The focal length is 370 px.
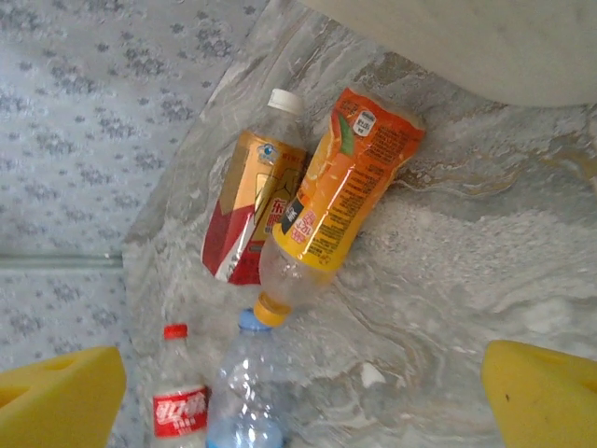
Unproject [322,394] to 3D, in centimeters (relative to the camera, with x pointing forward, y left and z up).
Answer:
(31.7, -2.0, -14.8)

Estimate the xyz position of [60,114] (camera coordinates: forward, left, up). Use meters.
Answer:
(0.467, 0.311, 0.143)

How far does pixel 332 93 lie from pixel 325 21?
0.250ft

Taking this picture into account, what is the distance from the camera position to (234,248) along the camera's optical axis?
328 millimetres

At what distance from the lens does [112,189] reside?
2.032 ft

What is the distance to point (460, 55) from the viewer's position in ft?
0.488

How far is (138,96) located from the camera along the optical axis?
48.0 cm

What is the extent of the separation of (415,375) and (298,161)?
0.196 metres

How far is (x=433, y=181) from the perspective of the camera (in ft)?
0.833

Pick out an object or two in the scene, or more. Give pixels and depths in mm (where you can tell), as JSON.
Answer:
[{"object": "orange bottle", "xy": [340, 196], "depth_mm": 249}, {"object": "red-capped clear bottle", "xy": [179, 404]}]

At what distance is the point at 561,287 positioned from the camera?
0.194m

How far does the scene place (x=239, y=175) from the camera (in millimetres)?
321

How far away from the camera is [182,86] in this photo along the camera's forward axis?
48.7 cm

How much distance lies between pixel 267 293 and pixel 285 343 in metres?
0.082

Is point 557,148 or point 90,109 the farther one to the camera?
point 90,109

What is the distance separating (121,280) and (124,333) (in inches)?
4.68

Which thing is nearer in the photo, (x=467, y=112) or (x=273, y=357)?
(x=467, y=112)

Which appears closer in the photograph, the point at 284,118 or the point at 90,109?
the point at 284,118
